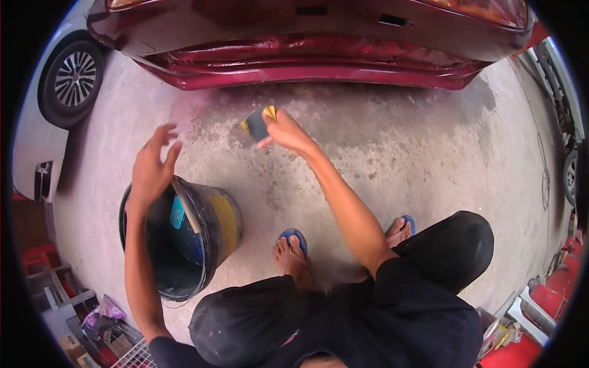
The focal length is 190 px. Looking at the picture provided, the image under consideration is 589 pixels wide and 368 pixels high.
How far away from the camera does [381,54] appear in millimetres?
318

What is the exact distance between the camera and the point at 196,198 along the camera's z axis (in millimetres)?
344

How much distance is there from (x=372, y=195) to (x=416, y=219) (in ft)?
0.698

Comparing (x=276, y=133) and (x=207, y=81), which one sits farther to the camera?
(x=207, y=81)

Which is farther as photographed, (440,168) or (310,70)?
(440,168)

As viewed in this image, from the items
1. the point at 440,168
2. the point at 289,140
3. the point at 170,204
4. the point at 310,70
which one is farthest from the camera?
the point at 440,168

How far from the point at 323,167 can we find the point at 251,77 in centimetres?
32.9

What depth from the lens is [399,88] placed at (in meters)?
0.620

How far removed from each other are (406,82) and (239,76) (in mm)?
470

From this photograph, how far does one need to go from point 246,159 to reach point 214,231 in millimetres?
339

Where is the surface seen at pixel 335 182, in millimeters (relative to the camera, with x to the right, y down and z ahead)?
(64, -9, 339)

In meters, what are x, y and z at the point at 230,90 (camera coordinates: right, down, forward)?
(-0.273, -0.384, 0.641)

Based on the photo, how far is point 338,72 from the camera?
1.333ft

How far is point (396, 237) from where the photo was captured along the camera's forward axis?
57.2cm

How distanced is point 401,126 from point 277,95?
0.482 meters

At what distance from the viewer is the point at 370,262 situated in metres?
0.341

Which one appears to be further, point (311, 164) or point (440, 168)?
point (440, 168)

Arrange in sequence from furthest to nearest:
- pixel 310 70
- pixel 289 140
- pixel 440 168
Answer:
pixel 440 168 > pixel 310 70 > pixel 289 140

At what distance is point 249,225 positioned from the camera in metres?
0.642

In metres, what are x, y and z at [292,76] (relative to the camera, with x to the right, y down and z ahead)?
(-0.018, -0.286, 0.428)

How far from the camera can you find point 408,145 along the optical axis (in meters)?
0.612

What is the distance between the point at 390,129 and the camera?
62.0cm

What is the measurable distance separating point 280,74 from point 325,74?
117 mm
